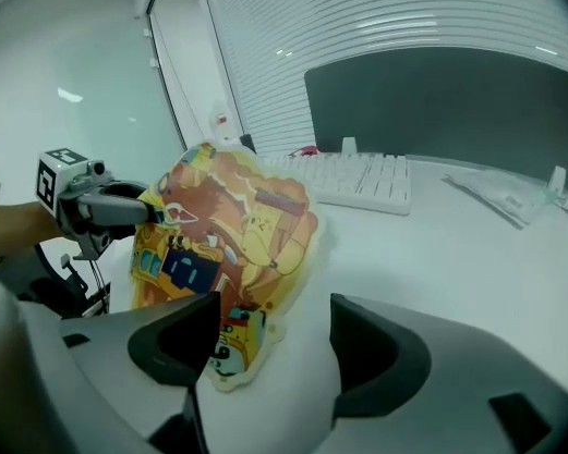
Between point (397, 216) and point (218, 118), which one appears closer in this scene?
point (397, 216)

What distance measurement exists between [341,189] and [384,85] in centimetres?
30.1

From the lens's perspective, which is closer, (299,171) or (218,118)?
(299,171)

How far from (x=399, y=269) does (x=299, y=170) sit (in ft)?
0.78

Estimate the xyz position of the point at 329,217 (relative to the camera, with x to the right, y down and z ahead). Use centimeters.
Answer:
(6.1, -1.3, 21.6)

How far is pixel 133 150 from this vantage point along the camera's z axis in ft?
3.17

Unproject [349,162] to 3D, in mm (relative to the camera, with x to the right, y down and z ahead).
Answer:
(118, -112, 272)

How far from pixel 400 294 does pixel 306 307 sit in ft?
0.24

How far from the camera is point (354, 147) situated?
396 millimetres

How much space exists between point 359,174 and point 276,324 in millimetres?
231

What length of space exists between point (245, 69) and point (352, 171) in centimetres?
61.8

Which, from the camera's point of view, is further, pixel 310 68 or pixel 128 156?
pixel 128 156

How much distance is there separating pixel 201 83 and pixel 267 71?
1.54 metres

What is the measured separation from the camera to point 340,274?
0.14 m

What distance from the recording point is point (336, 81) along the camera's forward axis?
31.6cm

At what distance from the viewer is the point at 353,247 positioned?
165mm

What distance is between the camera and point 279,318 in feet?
0.39

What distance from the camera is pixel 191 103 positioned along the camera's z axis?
132.3cm

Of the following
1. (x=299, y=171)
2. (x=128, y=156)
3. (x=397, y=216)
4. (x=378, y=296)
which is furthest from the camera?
(x=128, y=156)

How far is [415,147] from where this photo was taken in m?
0.31

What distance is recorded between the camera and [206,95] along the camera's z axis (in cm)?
137.3

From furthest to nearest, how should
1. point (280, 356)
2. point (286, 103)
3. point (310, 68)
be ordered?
point (286, 103) > point (310, 68) > point (280, 356)

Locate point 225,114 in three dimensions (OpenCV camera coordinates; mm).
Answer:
(-646, -1257, 1530)
